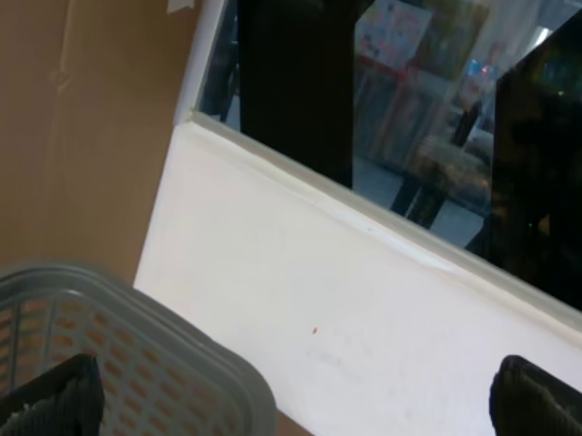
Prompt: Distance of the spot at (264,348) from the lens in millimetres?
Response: 787 mm

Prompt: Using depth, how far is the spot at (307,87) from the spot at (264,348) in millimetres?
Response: 418 mm

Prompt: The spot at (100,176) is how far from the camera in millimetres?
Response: 673 mm

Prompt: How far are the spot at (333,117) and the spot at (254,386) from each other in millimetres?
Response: 388 mm

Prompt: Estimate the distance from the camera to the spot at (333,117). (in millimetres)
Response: 671 mm

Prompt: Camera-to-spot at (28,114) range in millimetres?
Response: 531 mm

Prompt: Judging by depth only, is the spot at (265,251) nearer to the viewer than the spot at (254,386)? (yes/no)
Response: no

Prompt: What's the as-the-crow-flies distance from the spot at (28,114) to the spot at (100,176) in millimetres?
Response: 155 mm

